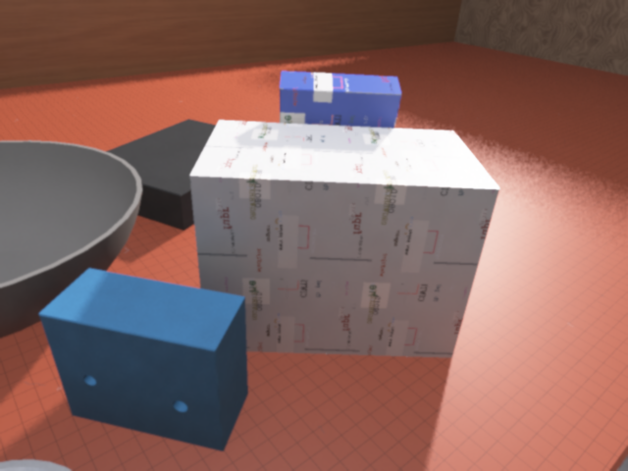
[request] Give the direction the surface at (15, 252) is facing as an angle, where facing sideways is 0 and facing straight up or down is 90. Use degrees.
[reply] 87
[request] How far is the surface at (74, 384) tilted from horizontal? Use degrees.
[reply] 90
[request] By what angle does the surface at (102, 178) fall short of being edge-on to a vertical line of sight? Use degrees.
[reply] 26
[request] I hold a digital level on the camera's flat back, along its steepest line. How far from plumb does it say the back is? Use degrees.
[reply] 31
